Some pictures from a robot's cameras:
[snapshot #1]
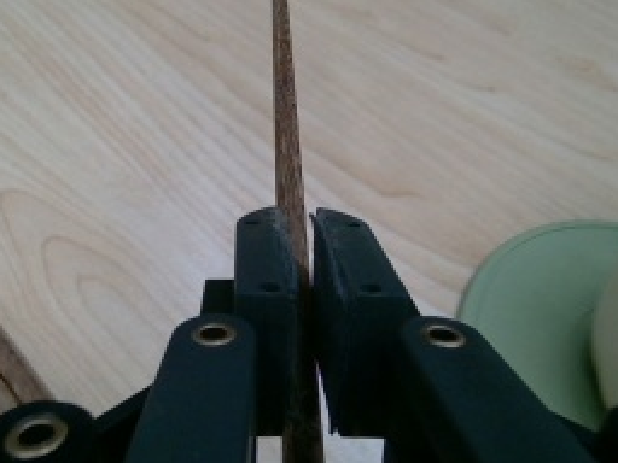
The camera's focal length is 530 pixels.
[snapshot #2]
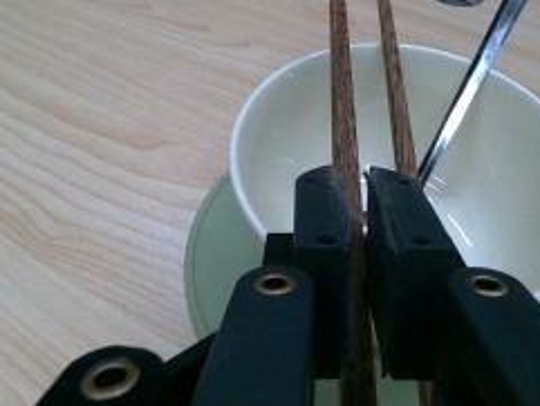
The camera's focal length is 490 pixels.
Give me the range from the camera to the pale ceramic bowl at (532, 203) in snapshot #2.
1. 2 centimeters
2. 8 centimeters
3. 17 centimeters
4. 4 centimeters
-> 3
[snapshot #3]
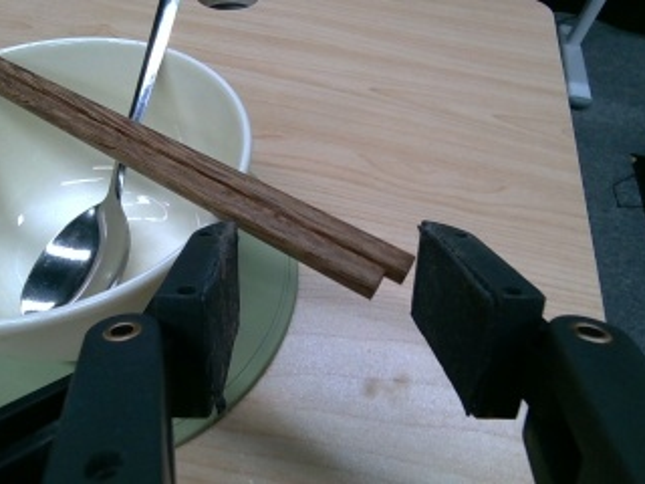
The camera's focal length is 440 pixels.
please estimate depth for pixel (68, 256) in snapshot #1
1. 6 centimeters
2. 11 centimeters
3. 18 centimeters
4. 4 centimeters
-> 3
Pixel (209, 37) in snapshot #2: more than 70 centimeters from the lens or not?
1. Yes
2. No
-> 2
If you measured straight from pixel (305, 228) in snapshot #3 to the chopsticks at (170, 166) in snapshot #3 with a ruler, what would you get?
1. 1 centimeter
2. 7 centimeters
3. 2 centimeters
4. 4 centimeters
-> 4
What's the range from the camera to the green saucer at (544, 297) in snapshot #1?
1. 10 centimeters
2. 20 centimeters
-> 2
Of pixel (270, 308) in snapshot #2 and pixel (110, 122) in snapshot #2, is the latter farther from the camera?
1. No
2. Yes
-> 2
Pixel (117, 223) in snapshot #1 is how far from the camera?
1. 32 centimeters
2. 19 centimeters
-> 2
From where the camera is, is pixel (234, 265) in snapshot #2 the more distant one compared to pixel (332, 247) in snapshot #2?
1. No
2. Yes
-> 2
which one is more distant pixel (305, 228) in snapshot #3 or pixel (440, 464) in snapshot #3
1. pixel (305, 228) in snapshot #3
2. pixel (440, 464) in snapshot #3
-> 2
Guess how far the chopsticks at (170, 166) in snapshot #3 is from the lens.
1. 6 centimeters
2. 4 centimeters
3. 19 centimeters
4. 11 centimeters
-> 4
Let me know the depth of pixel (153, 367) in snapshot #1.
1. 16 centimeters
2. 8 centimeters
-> 1
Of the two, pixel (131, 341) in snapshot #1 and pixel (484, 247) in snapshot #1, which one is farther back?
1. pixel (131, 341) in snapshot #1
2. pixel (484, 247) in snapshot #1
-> 2
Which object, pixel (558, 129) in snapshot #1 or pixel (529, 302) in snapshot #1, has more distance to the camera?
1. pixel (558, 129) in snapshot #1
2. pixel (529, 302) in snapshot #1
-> 1
